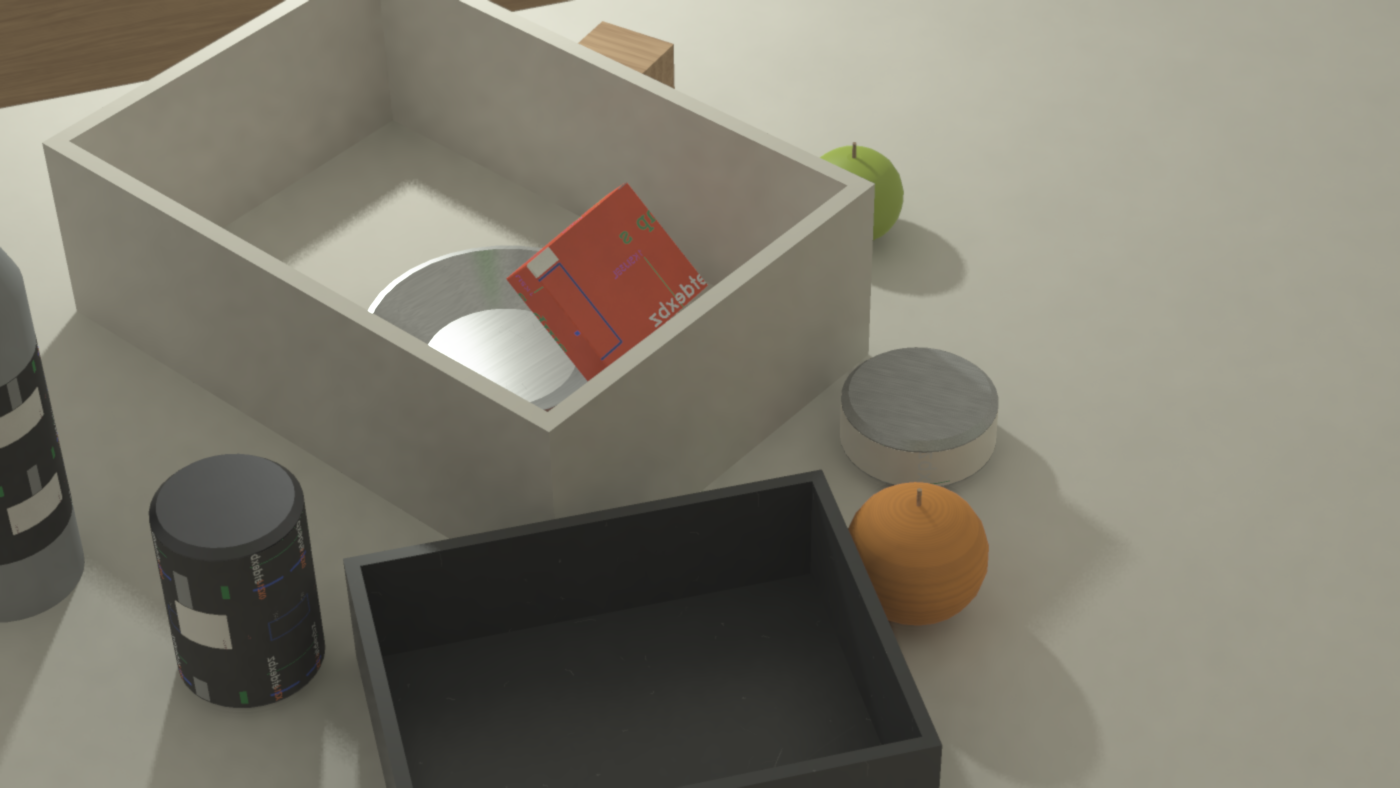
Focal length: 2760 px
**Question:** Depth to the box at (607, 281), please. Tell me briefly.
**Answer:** Looks like 1.50 metres.

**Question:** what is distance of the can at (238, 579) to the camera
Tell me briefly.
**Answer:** It's 1.30 metres away.

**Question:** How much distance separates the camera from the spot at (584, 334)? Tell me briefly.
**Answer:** Looks like 1.49 metres.

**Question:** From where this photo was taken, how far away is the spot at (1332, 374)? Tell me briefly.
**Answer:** Depth: 1.55 metres.

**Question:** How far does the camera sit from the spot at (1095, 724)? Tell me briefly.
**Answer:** I'd say 1.35 metres.

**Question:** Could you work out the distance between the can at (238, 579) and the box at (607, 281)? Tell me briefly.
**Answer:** I'd say 0.30 metres.

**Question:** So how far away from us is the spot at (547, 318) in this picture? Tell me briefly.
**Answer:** Estimated at 1.50 metres.

